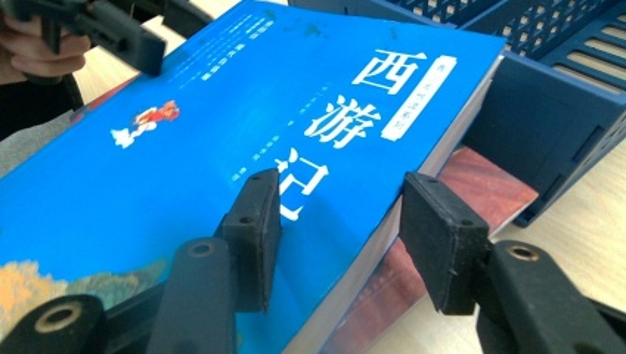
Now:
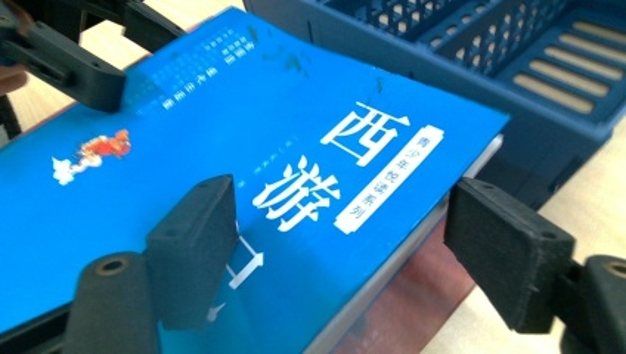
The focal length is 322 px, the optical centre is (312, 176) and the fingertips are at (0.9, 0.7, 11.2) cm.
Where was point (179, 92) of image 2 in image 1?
[215, 66]
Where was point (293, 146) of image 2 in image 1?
[329, 90]
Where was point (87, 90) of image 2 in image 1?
[136, 54]
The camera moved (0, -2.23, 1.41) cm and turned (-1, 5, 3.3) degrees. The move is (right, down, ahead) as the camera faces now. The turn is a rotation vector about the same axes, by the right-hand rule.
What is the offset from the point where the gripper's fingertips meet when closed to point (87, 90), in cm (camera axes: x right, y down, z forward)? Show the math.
Match in image 1: (136, 54)
Lens distortion: small
With the camera's turn undone = (136, 54) rotated by (1, -5, -3.3) degrees = (89, 52)
Parallax in y = 52 − 90 = -38 px
Pixels from centre = 52 − 176 = -124 px
Depth = (focal length × move down − pixels from centre × move ahead) / parallax = (322 × (-2.23) − (-124) × 1.41) / (-38) = (-718.06 − (-174.84)) / (-38) = -543.22 / (-38) = 14.3 cm
Right of the camera = (x − centre x) × depth / focal length = (87 − 312) × 14.3 / 322 = -10.0 cm
Down from the camera = (y − centre y) × depth / focal length = (90 − 176) × 14.3 / 322 = -3.8 cm
From the fingertips = (right, down, depth) − fingertips = (-10.0, -3.8, 14.3) − (0.9, 0.7, 11.2) = (-10.9, -4.5, 3.1) cm
Would closing now pinch that exact spot? no
